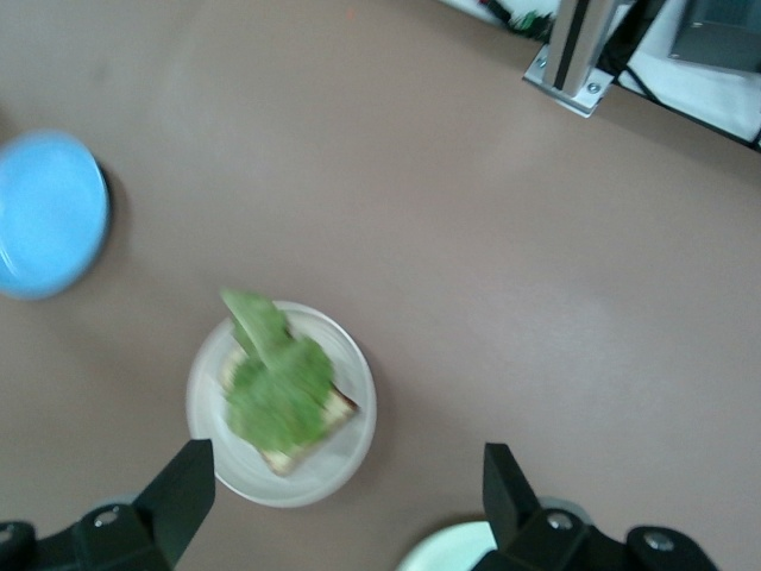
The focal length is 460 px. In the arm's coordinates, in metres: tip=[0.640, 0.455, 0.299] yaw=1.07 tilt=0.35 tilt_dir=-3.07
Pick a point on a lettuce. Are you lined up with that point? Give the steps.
Lettuce: at (278, 391)
Spot straight below the gripper: (430, 399)
Offset right in the image ≈ -0.150 m
Offset up in the image ≈ 0.009 m
Image right, in the arm's axes = (cos(yaw), sin(yaw)) = (cos(1.07), sin(1.07)) = (0.480, 0.877)
Image up, in the arm's axes = (-sin(yaw), cos(yaw)) = (-0.877, 0.480)
Move = offset right · image right + offset up · image up = -0.150 · (0.480, 0.877) + 0.009 · (-0.877, 0.480) = (-0.080, -0.127) m
Target = tip + move = (0.640, 0.455) + (-0.080, -0.127) = (0.560, 0.328) m
Length of the move = √((-0.080)² + (-0.127)²) = 0.150 m
Lined up (within 0.02 m)? 0.150 ≥ 0.02, so no
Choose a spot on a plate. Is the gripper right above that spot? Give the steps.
Plate: at (334, 463)
Spot straight below the gripper: (430, 399)
Offset right in the image ≈ -0.096 m
Offset up in the image ≈ -0.062 m
Image right, in the arm's axes = (cos(yaw), sin(yaw)) = (cos(1.07), sin(1.07)) = (0.480, 0.877)
Image up, in the arm's axes = (-sin(yaw), cos(yaw)) = (-0.877, 0.480)
Move = offset right · image right + offset up · image up = -0.096 · (0.480, 0.877) + (-0.062) · (-0.877, 0.480) = (0.008, -0.114) m
Target = tip + move = (0.640, 0.455) + (0.008, -0.114) = (0.648, 0.341) m
Length of the move = √(0.008² + (-0.114)²) = 0.114 m
Lined up (within 0.02 m)? 0.114 ≥ 0.02, so no
